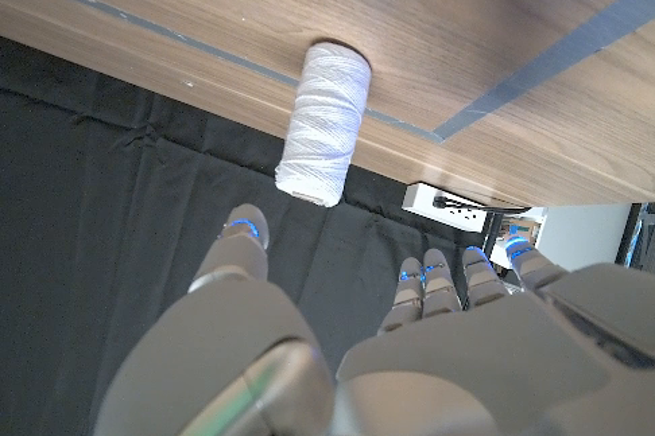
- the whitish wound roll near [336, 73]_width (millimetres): 48
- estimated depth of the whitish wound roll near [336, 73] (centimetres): 20.3
